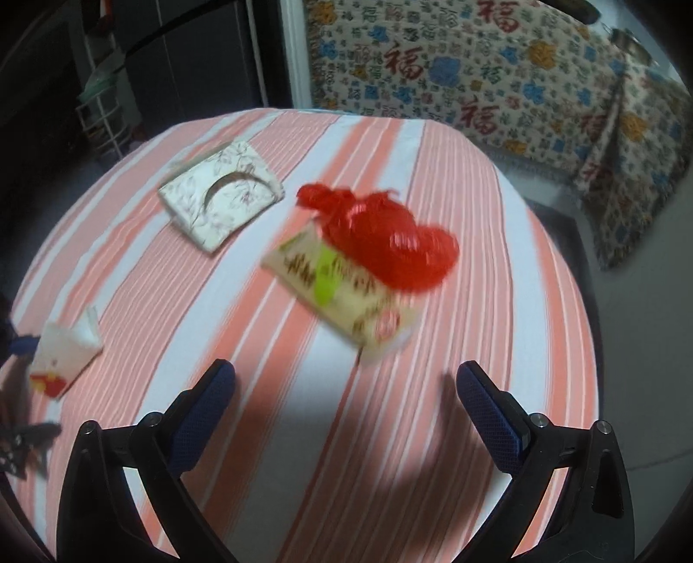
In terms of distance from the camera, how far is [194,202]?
0.520 ft

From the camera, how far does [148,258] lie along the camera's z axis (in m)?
0.171

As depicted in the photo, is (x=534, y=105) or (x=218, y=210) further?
(x=534, y=105)

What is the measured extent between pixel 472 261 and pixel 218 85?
108.1cm

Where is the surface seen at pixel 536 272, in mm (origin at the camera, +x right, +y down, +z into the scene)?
(132, -11, 146)

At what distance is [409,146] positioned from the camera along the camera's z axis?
9.23 inches

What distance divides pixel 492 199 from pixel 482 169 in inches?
1.83

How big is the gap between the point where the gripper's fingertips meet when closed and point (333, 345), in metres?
0.010

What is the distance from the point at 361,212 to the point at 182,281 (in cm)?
12.4

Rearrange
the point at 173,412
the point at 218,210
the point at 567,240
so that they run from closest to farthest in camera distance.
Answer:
the point at 173,412 < the point at 218,210 < the point at 567,240

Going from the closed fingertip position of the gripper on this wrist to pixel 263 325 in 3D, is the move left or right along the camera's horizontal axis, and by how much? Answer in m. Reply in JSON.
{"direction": "left", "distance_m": 0.043}

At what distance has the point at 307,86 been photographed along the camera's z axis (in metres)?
0.699

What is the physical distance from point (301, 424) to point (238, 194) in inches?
6.20

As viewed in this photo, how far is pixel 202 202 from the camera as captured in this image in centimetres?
16.1

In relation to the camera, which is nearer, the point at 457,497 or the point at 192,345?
the point at 457,497

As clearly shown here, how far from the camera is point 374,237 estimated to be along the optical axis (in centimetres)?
13.7

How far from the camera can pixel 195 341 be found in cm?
13.4

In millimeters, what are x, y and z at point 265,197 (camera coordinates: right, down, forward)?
(-58, -69, 191)

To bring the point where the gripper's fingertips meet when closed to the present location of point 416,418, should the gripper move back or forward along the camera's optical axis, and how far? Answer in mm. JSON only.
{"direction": "back", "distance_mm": 20}

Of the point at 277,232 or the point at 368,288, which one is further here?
the point at 277,232

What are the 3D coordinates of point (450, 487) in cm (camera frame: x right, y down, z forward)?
(4.9, 9.0, 8.8)

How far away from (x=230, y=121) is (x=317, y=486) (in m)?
0.428

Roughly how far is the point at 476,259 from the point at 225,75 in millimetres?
1044

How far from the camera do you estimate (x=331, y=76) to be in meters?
0.660

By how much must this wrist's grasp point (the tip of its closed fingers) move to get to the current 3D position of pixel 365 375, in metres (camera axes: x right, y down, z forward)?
(0.011, 0.005, -0.007)

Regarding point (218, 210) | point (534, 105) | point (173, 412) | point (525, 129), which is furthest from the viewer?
point (525, 129)

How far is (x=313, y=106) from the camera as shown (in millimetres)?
775
